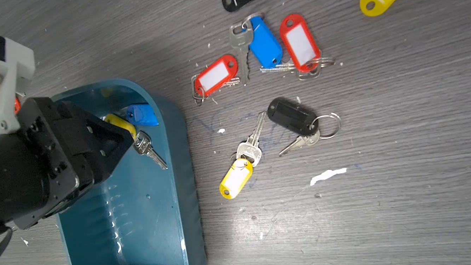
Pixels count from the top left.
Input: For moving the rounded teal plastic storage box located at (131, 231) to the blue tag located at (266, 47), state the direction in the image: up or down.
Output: Up
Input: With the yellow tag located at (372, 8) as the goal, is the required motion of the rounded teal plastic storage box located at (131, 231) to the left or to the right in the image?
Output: Right
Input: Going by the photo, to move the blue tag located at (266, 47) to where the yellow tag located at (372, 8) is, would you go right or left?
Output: Right
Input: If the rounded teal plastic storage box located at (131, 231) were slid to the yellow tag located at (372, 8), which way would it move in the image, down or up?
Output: Up
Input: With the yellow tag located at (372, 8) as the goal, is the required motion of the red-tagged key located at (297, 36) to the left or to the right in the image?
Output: Right
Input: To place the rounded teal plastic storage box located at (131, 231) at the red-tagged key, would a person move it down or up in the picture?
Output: Up
